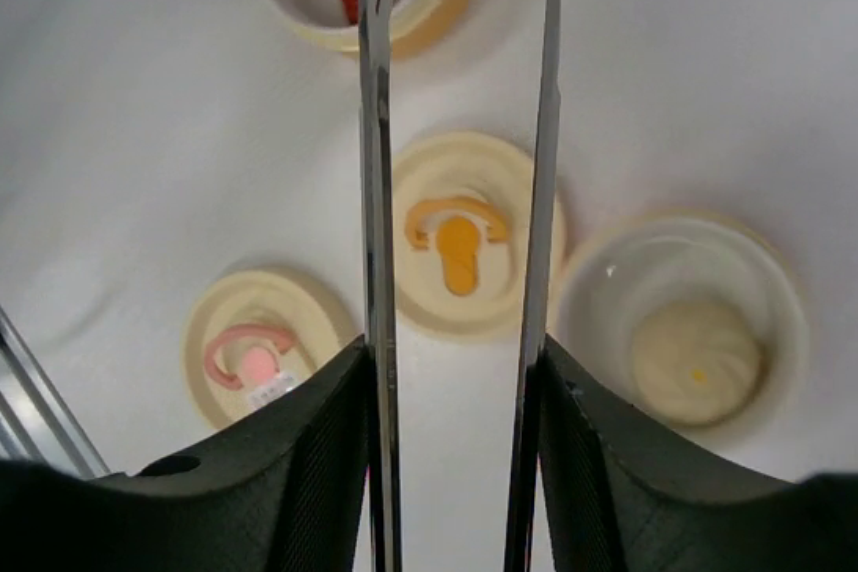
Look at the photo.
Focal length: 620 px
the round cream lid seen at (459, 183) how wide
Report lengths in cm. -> About 7.4 centimeters across.
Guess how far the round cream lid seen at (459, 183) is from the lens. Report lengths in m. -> About 0.333 meters from the camera.
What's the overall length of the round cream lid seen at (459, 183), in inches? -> around 4.4 inches
